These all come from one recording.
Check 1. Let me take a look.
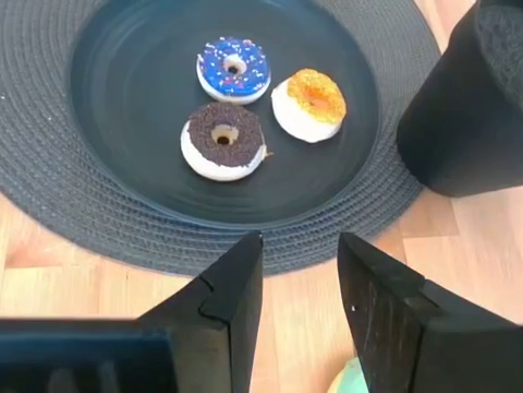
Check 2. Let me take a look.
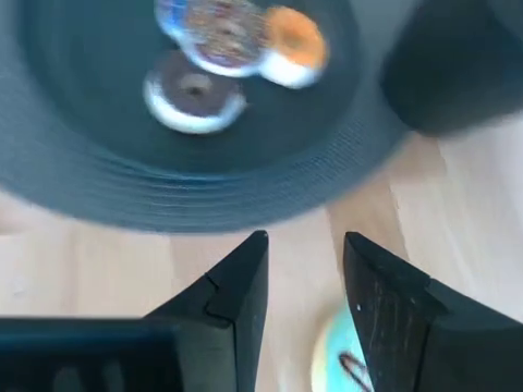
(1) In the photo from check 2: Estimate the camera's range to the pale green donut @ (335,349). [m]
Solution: 0.168 meters.
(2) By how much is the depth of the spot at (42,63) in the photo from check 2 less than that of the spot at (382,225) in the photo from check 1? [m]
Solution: 0.044 meters.
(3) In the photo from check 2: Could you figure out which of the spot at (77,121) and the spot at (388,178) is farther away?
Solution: The spot at (388,178).
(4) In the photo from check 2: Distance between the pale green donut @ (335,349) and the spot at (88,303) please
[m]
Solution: 0.124 meters.
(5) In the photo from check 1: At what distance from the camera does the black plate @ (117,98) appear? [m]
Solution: 0.222 meters.
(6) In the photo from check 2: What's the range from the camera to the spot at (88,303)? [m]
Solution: 0.178 meters.
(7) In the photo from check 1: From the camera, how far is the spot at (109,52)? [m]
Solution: 0.227 meters.
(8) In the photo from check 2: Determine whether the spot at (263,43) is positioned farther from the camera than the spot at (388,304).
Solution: Yes.
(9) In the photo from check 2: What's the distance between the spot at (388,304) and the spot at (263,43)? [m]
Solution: 0.156 meters.
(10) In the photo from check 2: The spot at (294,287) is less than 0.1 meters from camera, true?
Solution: No.
